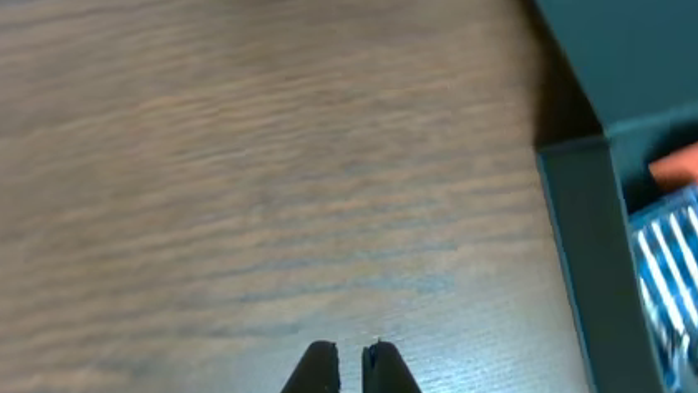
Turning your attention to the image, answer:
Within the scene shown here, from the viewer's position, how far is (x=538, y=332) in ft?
0.967

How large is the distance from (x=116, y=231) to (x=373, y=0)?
0.613ft

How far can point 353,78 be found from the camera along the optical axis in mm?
291

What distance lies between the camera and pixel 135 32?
28.9cm

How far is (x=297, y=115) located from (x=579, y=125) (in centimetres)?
15.5

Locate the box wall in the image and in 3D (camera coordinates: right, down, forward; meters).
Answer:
(597, 295), at (0.120, 0.048, 0.260)

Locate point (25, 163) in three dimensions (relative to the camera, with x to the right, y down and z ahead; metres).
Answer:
(-0.174, -0.018, 0.290)

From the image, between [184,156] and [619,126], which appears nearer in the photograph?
[619,126]

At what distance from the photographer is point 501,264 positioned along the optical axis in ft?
0.965

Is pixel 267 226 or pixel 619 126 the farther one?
pixel 267 226

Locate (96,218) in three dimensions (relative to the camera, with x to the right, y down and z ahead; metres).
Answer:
(-0.136, 0.012, 0.291)

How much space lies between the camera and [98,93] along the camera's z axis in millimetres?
289

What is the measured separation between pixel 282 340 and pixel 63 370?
119mm

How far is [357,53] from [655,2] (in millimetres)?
144

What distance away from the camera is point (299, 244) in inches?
11.51

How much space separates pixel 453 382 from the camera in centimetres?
29.5

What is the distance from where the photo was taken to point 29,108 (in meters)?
0.289

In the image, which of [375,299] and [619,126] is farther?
[375,299]
